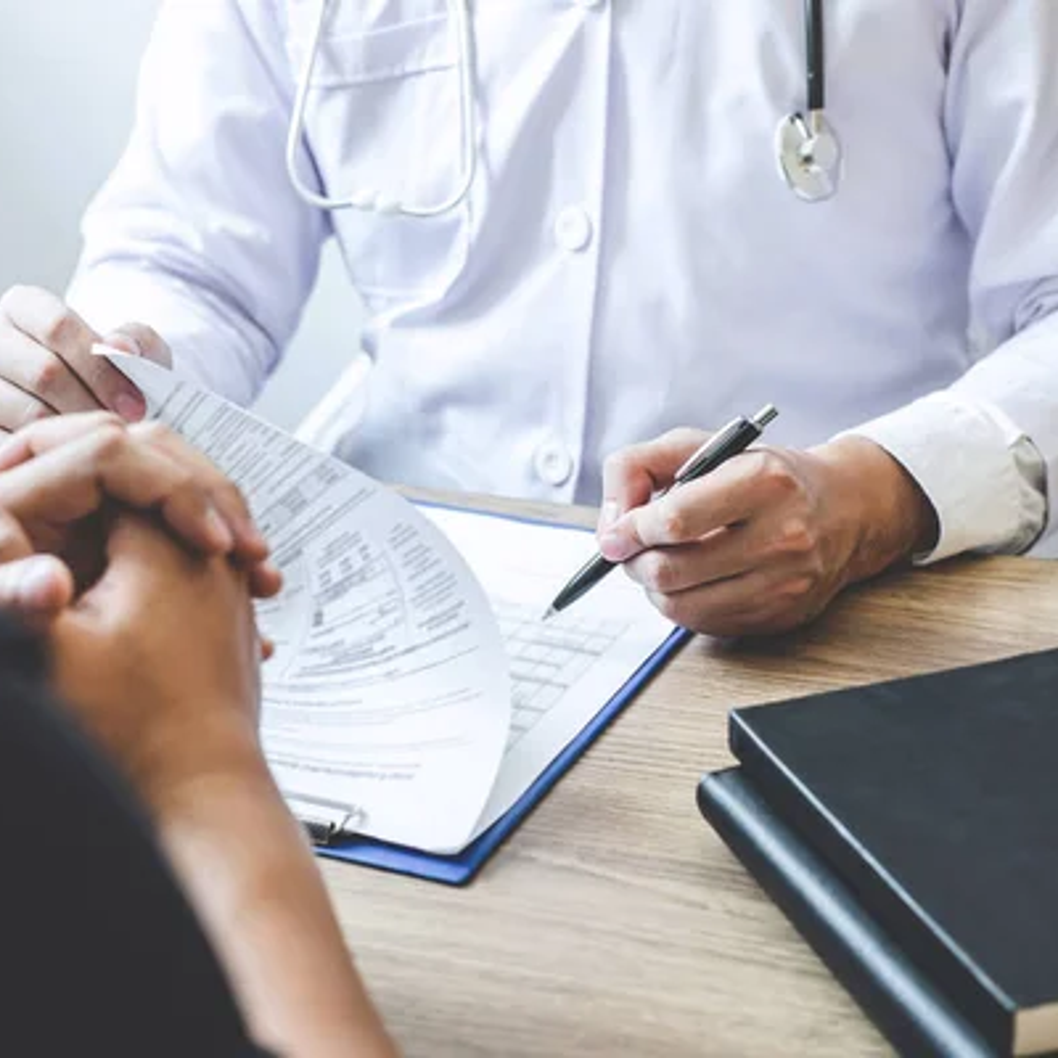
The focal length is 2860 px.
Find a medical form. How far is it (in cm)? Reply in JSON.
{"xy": [408, 636], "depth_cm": 120.1}
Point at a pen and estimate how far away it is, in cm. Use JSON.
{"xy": [683, 474], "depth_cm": 127.5}
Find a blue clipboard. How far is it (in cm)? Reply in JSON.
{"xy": [532, 794], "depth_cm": 113.8}
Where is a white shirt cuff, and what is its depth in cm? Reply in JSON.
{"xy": [969, 472], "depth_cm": 131.2}
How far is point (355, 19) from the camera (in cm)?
154.4
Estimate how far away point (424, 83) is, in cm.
153.8
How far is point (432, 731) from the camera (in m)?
1.170
